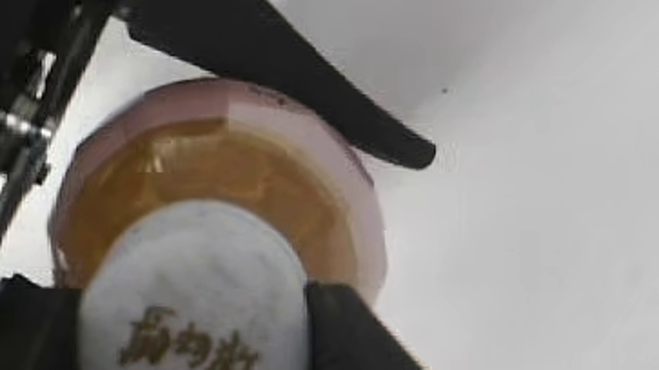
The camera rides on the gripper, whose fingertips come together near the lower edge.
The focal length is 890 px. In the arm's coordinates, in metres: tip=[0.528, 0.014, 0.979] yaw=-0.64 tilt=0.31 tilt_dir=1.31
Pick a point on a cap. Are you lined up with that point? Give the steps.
Cap: at (193, 329)
Going straight down, the gripper lands at: (195, 355)
Offset right in the picture ≈ 0.000 m
Offset up in the picture ≈ 0.008 m
Picture right, in the arm's axes = (cos(yaw), sin(yaw)) = (cos(-0.64), sin(-0.64)) = (0.802, -0.597)
Picture up, in the arm's axes = (-sin(yaw), cos(yaw)) = (0.597, 0.802)
Move = offset right · picture right + offset up · picture up = 0.000 · (0.802, -0.597) + 0.008 · (0.597, 0.802) = (0.005, 0.006) m
Goal = tip + move = (0.528, 0.014) + (0.005, 0.006) = (0.533, 0.020) m
Length of the move = √(0.005² + 0.006²) = 0.008 m
Lined up (within 0.02 m)? 0.008 < 0.02, so yes
